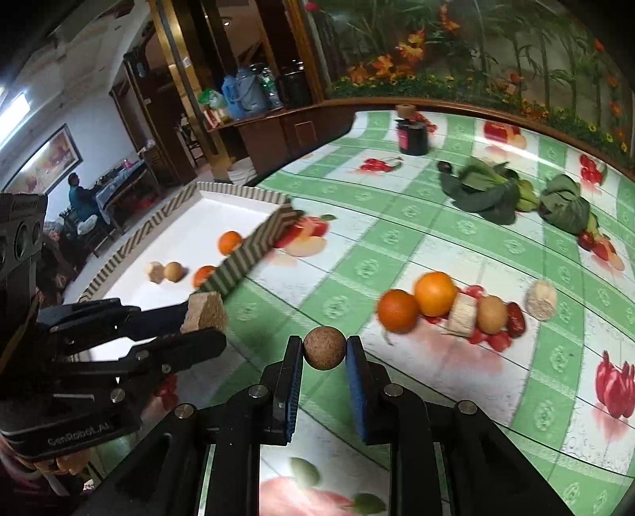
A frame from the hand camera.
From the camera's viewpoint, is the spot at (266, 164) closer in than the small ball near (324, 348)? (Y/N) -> N
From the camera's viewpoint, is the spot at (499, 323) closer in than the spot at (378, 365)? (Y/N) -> N
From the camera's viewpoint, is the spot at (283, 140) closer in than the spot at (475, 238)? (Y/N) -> N
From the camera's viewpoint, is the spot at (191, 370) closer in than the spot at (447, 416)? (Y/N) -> N
